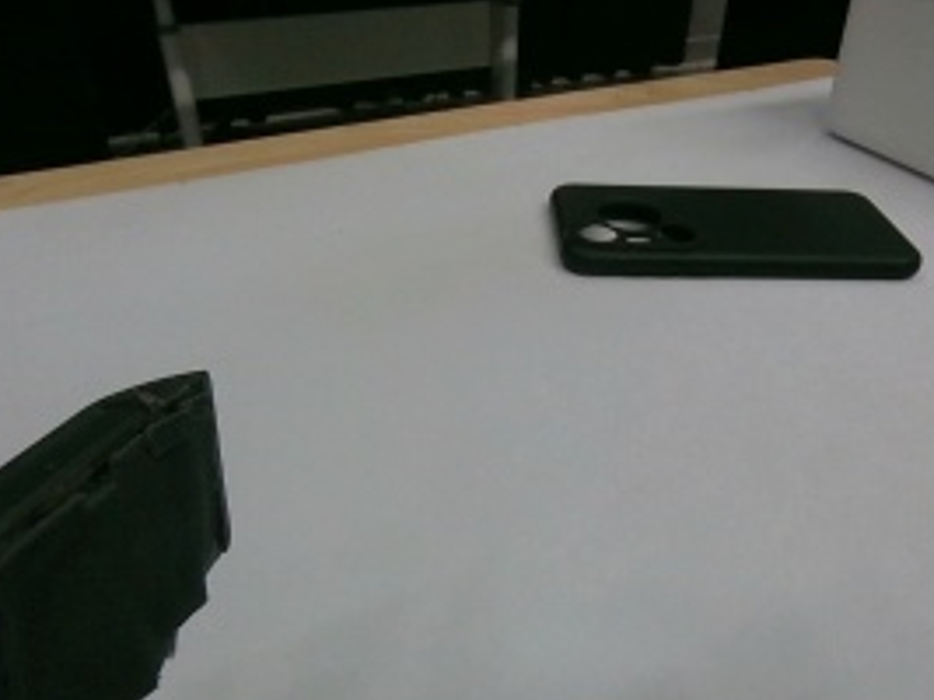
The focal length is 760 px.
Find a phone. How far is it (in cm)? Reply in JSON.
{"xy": [634, 229], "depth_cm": 35.2}
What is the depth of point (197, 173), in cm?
44.3
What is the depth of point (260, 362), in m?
0.269
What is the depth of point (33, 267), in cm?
31.3
